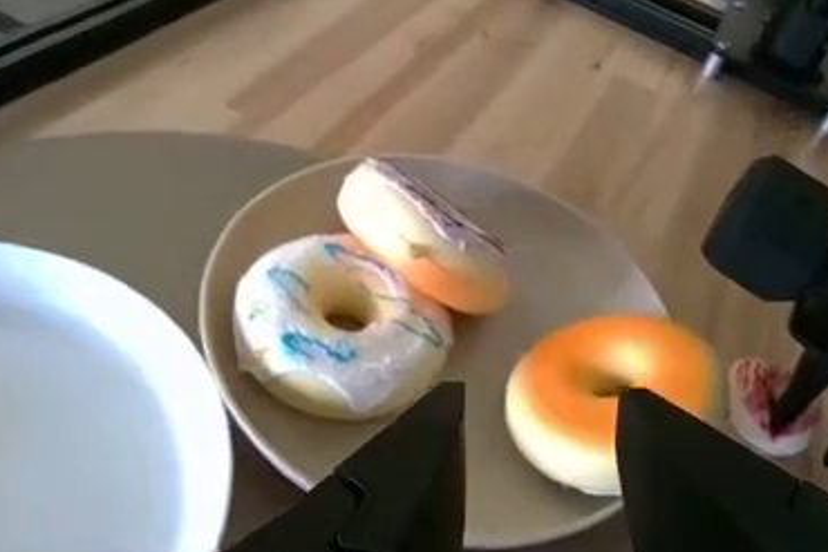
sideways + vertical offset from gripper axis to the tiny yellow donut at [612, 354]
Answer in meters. The gripper should go 0.037 m right and 0.062 m down.
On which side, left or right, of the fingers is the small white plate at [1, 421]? For the small white plate at [1, 421], it's left.
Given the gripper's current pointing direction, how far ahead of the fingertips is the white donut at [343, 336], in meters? 0.148 m more.
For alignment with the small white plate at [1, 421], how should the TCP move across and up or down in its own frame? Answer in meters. In the tool frame, pointing the fingers straight at the small white plate at [1, 421] calls for a shift of 0.178 m left and 0.067 m down.
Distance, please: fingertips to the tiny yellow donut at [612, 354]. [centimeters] 18.0 cm in a straight line.
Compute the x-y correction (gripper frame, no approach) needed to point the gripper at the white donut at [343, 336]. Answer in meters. The sideways and vertical offset from the gripper's axis to the white donut at [343, 336] is 0.065 m left and 0.048 m down.
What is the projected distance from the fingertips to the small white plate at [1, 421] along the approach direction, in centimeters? Approximately 11.9 cm.
